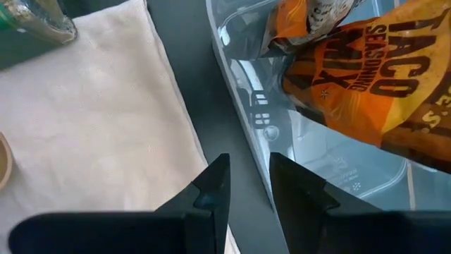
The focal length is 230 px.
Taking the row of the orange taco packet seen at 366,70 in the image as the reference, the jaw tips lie below it.
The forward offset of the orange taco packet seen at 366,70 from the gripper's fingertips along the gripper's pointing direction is 0.9 centimetres.
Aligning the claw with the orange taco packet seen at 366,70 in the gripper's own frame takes 5.4 centimetres to the right and 4.3 centimetres up.
